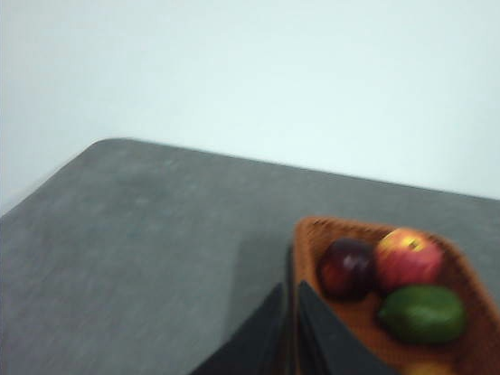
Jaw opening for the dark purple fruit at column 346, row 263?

5.8 centimeters.

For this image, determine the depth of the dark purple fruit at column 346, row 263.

41.9 centimeters.

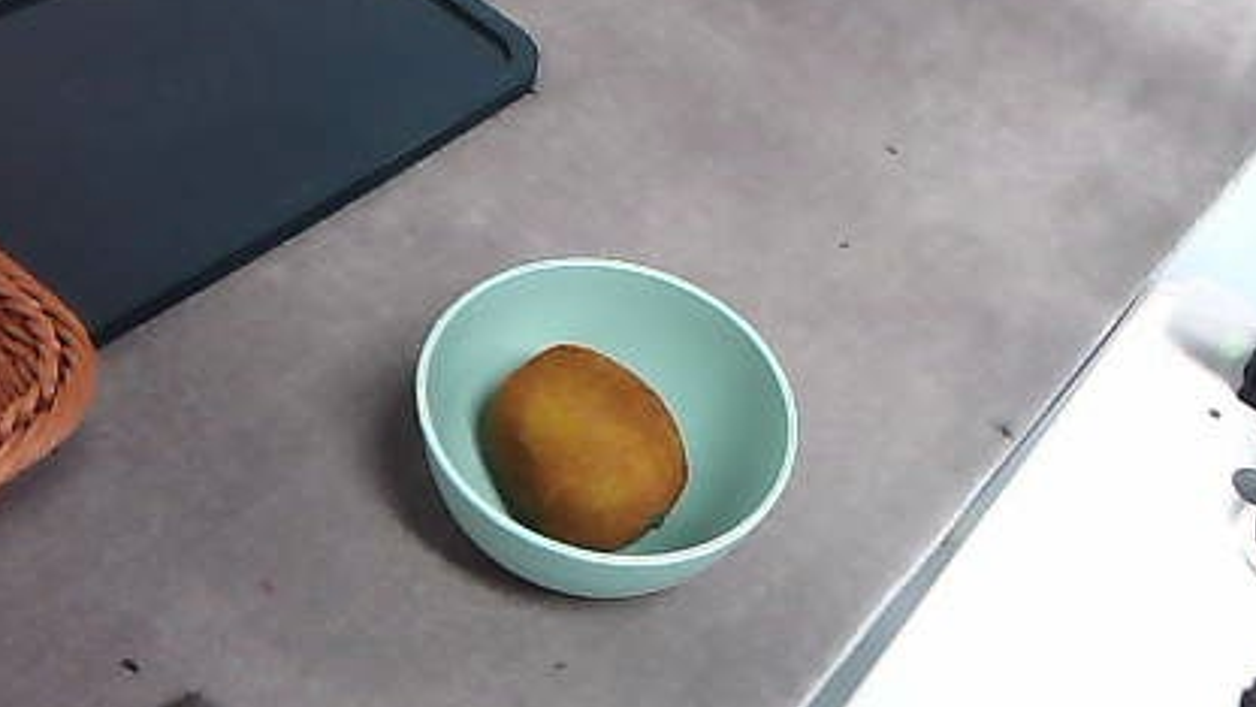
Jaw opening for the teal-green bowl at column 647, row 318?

12.0 centimeters.

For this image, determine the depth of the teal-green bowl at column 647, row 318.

48.6 centimeters.

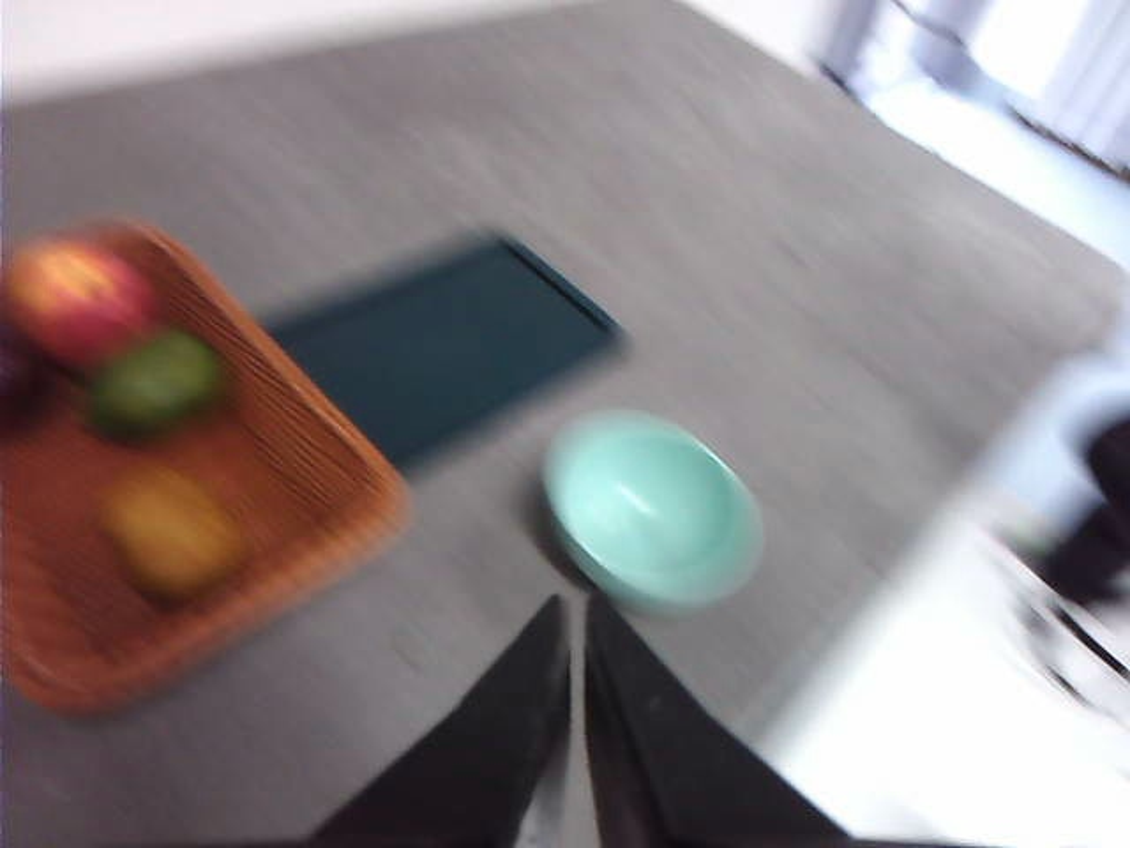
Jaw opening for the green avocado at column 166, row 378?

5.1 centimeters.

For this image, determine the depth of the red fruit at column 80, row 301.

47.1 centimeters.

